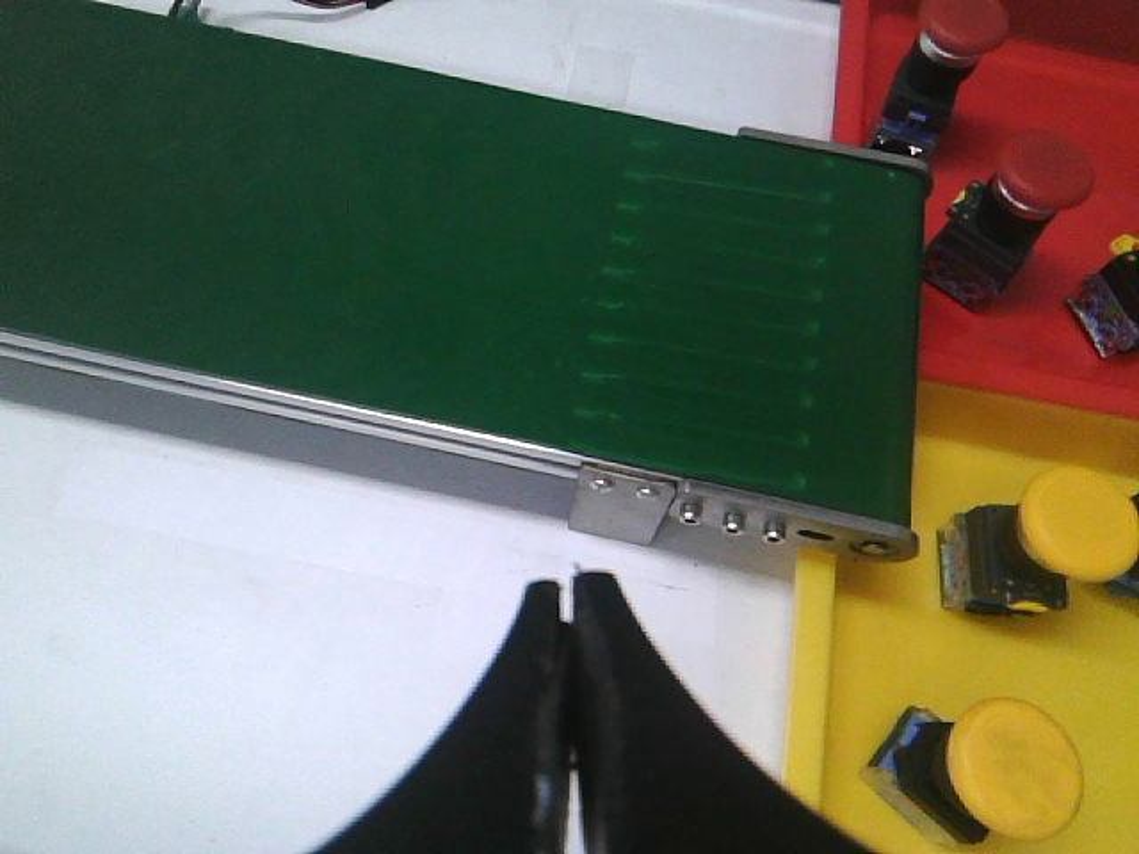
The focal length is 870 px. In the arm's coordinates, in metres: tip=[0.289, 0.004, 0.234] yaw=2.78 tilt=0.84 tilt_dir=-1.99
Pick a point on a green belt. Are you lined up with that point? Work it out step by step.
Green belt: pixel (411, 249)
Where the gripper would land, going straight down: (543, 784)
Offset right in the picture ≈ -0.049 m
Offset up in the picture ≈ 0.173 m
Picture right, in the arm's axes = (cos(yaw), sin(yaw)) = (cos(2.78), sin(2.78)) = (-0.935, 0.354)
Picture up, in the arm's axes = (-sin(yaw), cos(yaw)) = (-0.354, -0.935)
Move = offset right × picture right + offset up × picture up = -0.049 × (-0.935, 0.354) + 0.173 × (-0.354, -0.935) = (-0.015, -0.179) m
Goal = tip + move = (0.289, 0.004) + (-0.015, -0.179) = (0.274, -0.175) m
Length of the move = √((-0.015)² + (-0.179)²) = 0.180 m
Lined up (within 0.02 m)? 0.180 ≥ 0.02, so no
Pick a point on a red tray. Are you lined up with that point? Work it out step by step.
Red tray: pixel (872, 73)
Where the gripper would land, going straight down: (543, 784)
Offset right in the picture ≈ 0.172 m
Offset up in the picture ≈ 0.341 m
Picture right, in the arm's axes = (cos(yaw), sin(yaw)) = (cos(2.78), sin(2.78)) = (-0.935, 0.354)
Picture up, in the arm's axes = (-sin(yaw), cos(yaw)) = (-0.354, -0.935)
Move = offset right × picture right + offset up × picture up = 0.172 × (-0.935, 0.354) + 0.341 × (-0.354, -0.935) = (-0.282, -0.258) m
Goal = tip + move = (0.289, 0.004) + (-0.282, -0.258) = (0.007, -0.254) m
Length of the move = √((-0.282)² + (-0.258)²) = 0.382 m
Lined up (within 0.02 m)? 0.382 ≥ 0.02, so no
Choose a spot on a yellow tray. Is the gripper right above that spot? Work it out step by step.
Yellow tray: pixel (855, 676)
Where the gripper would land, going straight down: (543, 784)
Offset right in the picture ≈ 0.118 m
Offset up in the picture ≈ 0.037 m
Picture right, in the arm's axes = (cos(yaw), sin(yaw)) = (cos(2.78), sin(2.78)) = (-0.935, 0.354)
Picture up, in the arm's axes = (-sin(yaw), cos(yaw)) = (-0.354, -0.935)
Move = offset right × picture right + offset up × picture up = 0.118 × (-0.935, 0.354) + 0.037 × (-0.354, -0.935) = (-0.123, 0.007) m
Goal = tip + move = (0.289, 0.004) + (-0.123, 0.007) = (0.166, 0.011) m
Length of the move = √((-0.123)² + 0.007²) = 0.123 m
Lined up (within 0.02 m)? 0.123 ≥ 0.02, so no
